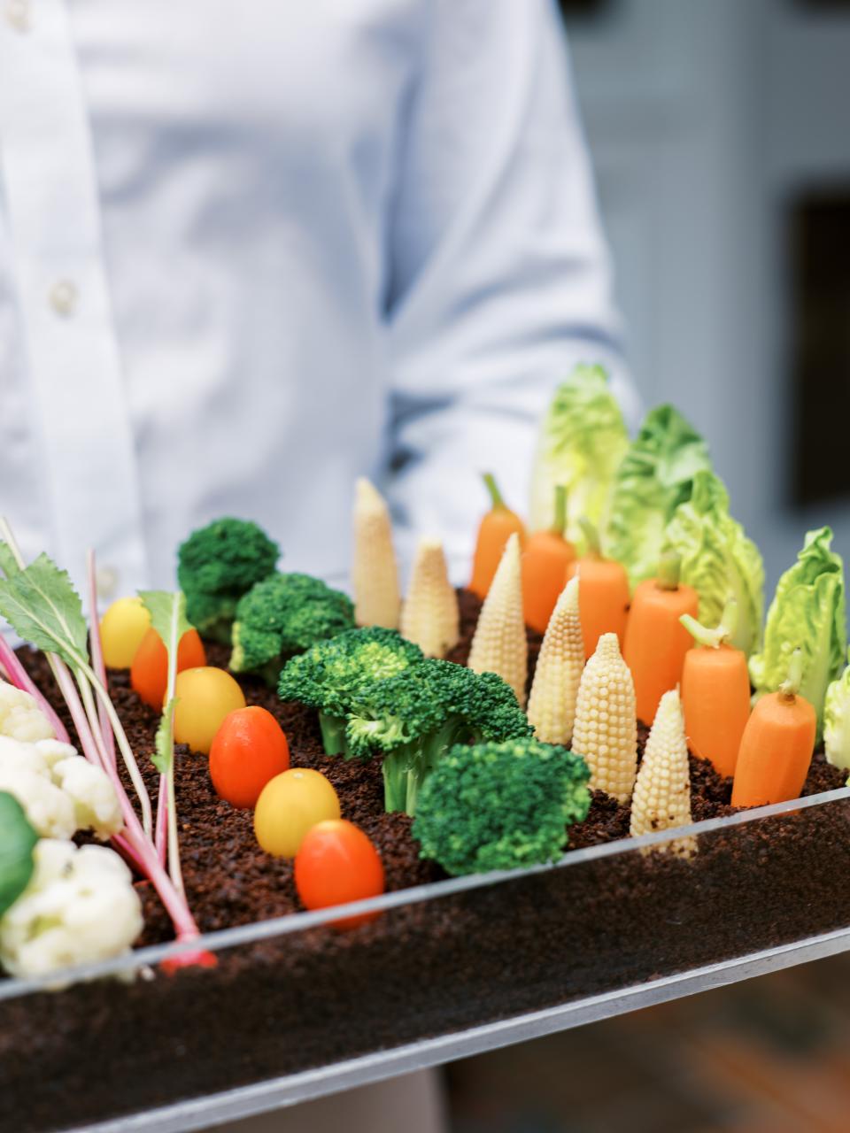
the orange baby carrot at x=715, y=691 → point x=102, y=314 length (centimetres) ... 34.8
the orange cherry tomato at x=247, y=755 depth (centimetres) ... 63.0
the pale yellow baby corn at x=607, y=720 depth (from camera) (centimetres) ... 62.2
